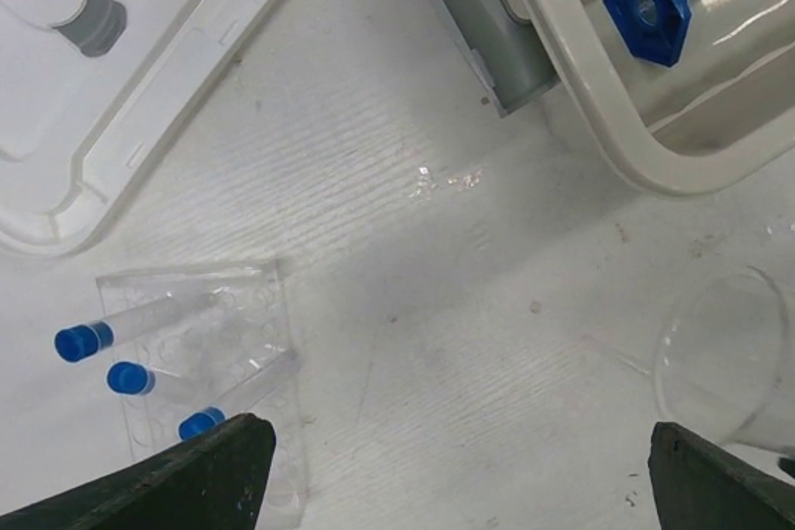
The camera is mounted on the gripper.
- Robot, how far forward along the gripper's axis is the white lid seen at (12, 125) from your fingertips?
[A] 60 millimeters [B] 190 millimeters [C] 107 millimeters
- [B]
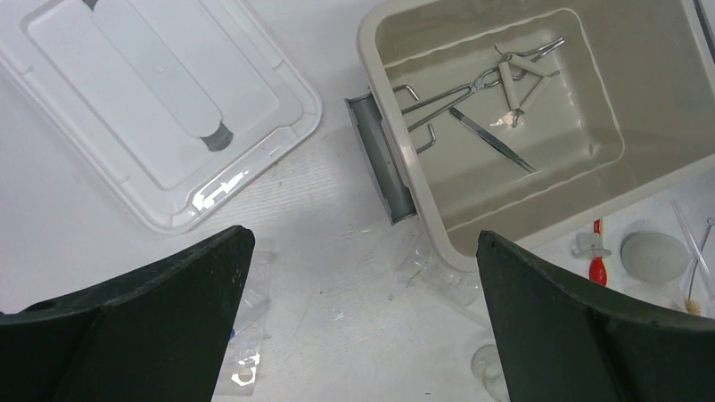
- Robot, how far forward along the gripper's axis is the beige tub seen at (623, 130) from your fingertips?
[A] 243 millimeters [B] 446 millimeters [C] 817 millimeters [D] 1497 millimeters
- [A]
